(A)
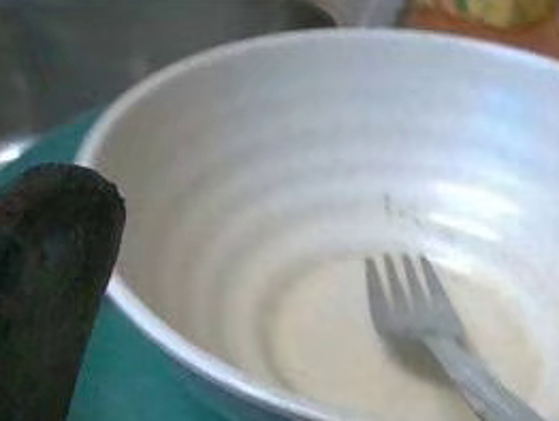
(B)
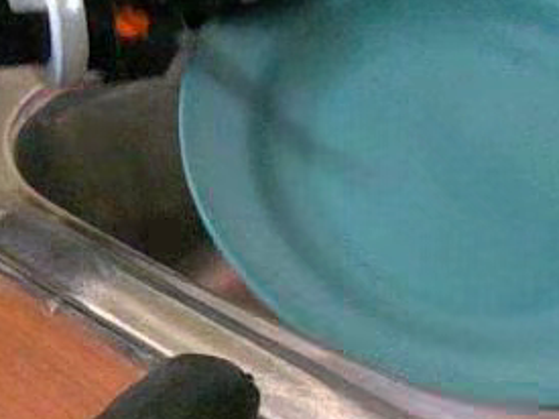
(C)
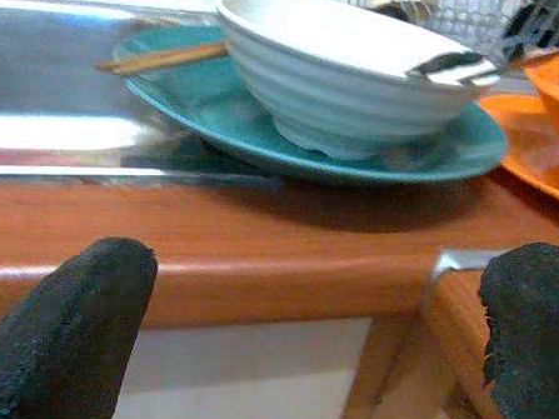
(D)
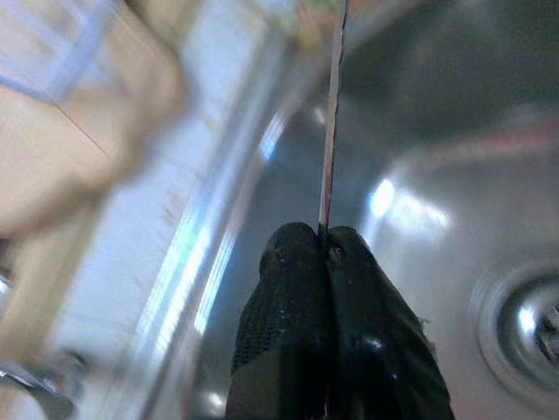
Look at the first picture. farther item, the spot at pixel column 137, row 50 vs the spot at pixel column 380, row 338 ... spot at pixel column 137, row 50
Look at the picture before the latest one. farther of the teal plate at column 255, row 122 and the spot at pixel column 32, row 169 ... teal plate at column 255, row 122
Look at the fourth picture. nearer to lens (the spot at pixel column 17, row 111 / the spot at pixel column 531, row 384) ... spot at pixel column 531, row 384
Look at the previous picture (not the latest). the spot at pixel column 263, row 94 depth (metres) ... 0.25
